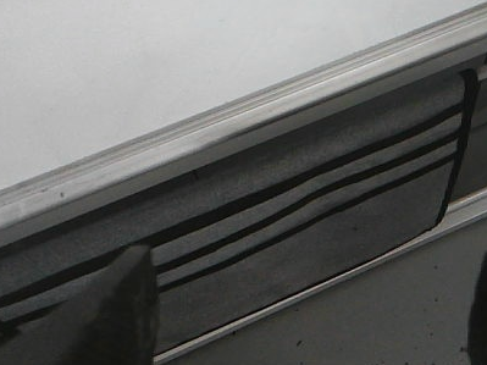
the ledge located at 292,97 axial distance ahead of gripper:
21.4 centimeters
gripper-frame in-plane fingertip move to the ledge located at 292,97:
1.0 centimeters left / 3.1 centimeters down
